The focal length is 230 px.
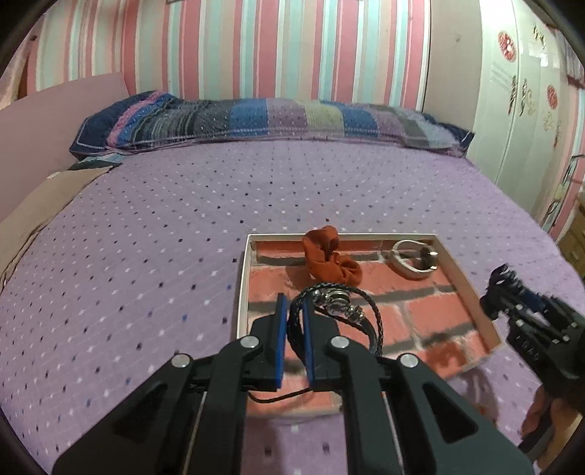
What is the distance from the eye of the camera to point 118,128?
0.79 m

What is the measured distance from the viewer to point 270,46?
1054mm

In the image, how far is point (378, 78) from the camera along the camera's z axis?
1195mm

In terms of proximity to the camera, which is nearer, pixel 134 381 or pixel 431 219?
pixel 134 381

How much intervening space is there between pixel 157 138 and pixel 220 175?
54.8 cm

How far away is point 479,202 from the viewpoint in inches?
21.42

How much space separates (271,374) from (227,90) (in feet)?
5.34

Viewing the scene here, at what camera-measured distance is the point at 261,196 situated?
47.6 cm

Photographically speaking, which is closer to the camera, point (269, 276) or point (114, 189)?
point (269, 276)

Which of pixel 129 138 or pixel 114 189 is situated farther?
pixel 129 138

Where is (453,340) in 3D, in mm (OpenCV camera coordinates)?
(213, 135, 222)

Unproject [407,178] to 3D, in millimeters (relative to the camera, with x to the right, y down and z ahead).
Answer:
(352, -188, 613)

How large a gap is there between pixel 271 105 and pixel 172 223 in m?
0.76

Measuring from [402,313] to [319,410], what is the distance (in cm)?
17.3

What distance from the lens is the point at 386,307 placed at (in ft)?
0.88

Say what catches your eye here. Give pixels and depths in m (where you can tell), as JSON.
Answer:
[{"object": "shallow box", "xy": [245, 279], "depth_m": 0.272}, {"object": "white bracelet", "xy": [410, 256]}, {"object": "beige board", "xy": [40, 205]}, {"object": "orange scrunchie", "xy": [329, 261], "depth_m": 0.277}, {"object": "white wardrobe", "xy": [523, 110]}, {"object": "patchwork pillow", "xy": [271, 121], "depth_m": 0.835}]

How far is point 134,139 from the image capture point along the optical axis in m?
0.79

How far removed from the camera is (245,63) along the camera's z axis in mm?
1119
